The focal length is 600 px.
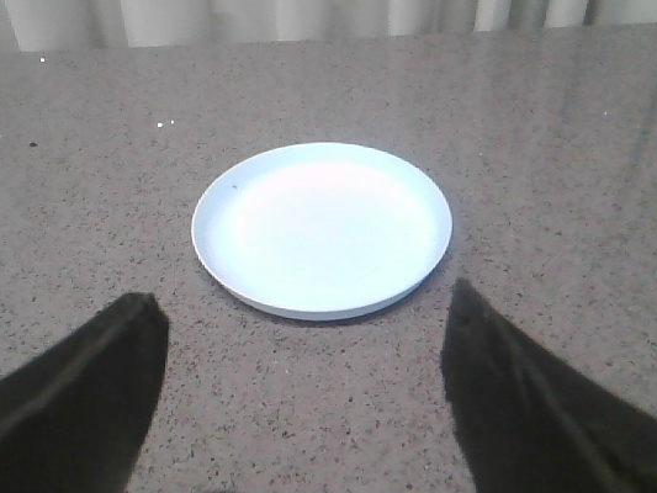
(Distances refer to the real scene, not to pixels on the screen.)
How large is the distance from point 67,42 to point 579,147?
22.98 inches

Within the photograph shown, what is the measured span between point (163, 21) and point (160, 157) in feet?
0.820

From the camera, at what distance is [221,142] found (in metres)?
0.539

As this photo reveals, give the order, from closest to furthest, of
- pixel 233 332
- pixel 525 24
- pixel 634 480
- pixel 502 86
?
pixel 634 480 → pixel 233 332 → pixel 502 86 → pixel 525 24

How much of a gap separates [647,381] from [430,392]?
0.117 metres

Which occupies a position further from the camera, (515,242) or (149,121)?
(149,121)

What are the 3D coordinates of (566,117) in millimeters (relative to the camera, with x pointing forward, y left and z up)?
(553, -216, 117)

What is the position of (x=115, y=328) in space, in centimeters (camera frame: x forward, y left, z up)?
(9.6, 3.4, -1.3)

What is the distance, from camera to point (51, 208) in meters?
0.474

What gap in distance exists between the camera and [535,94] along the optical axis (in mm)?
585

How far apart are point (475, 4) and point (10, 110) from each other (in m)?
0.526

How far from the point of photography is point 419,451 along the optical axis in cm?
32.0

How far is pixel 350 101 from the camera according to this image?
58.6cm

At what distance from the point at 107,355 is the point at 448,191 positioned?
411 mm

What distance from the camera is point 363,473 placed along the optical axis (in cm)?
31.2

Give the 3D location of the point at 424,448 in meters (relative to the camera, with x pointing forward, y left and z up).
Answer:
(0.321, -0.049, -0.102)

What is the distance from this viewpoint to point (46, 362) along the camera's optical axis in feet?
0.280

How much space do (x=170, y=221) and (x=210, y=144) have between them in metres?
0.107

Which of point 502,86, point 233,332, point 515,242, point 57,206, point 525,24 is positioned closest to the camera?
point 233,332

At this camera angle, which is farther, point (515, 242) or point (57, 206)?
point (57, 206)

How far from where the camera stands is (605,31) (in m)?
0.688

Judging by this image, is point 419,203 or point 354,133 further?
point 354,133

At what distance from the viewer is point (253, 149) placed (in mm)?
529
